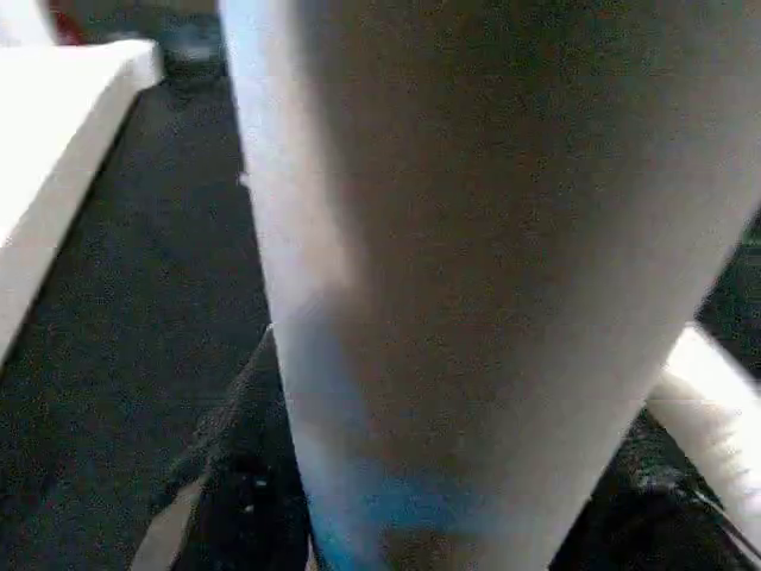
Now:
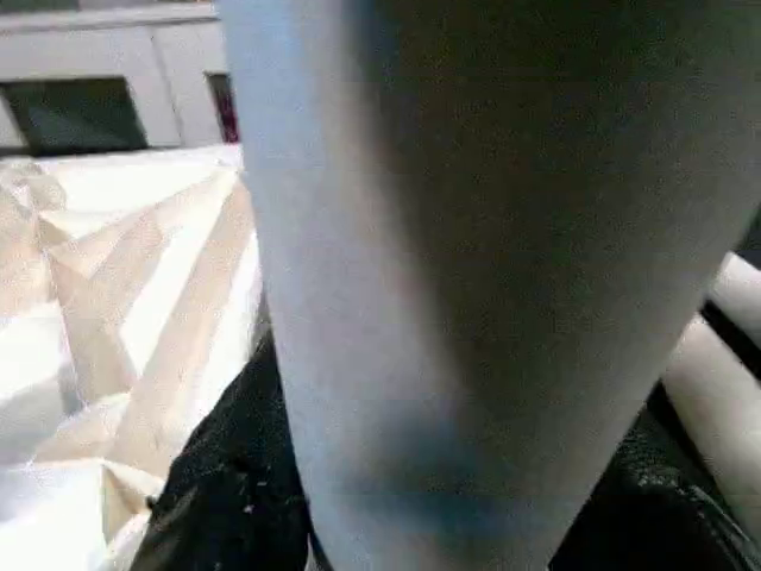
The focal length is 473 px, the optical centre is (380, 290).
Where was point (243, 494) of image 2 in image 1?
on the gripper
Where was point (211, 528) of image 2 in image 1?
on the gripper
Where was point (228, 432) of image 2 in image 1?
on the gripper
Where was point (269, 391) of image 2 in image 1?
on the gripper
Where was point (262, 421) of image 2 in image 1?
on the gripper
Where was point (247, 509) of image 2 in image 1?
on the gripper
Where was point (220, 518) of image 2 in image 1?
on the gripper
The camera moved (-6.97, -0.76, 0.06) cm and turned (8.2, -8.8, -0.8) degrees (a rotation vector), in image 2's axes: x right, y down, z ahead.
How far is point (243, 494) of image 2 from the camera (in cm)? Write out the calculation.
In image 1: it moves with the camera, so can't triangulate
Estimated depth ~ 6.8 cm
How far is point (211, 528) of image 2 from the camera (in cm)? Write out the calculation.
In image 1: it moves with the camera, so can't triangulate
Estimated depth ~ 6.3 cm
